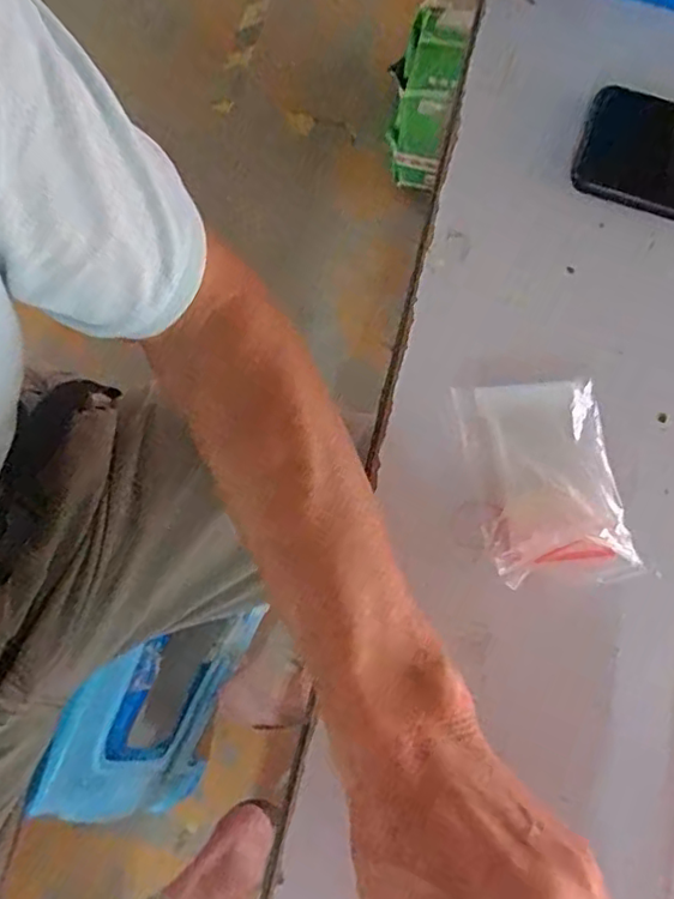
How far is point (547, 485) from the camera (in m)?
0.332
